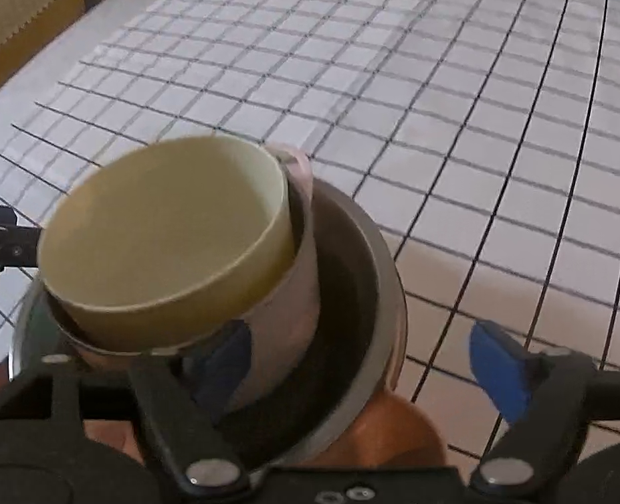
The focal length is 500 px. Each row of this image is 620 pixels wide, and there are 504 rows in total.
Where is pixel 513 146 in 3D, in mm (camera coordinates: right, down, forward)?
(158, -81, 358)

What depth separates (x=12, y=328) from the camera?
1.106ft

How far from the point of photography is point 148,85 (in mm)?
483

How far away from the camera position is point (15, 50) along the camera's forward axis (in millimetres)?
1714

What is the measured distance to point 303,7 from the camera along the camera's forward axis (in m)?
0.528

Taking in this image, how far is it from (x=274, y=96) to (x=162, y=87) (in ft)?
0.428

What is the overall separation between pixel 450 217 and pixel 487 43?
0.749 ft

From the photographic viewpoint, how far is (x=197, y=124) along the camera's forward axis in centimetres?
43.3

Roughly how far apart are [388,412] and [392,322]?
0.040m

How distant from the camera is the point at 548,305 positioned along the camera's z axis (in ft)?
0.923

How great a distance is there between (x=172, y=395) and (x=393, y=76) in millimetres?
404

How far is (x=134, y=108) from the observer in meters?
0.465

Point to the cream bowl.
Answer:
(166, 239)

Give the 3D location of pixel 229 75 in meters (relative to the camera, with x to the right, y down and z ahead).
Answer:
(-0.082, -0.173, 0.468)

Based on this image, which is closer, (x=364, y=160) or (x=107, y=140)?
(x=364, y=160)

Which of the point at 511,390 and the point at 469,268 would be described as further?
the point at 469,268

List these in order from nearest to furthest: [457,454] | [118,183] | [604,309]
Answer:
[118,183] < [457,454] < [604,309]

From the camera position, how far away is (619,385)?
0.251ft
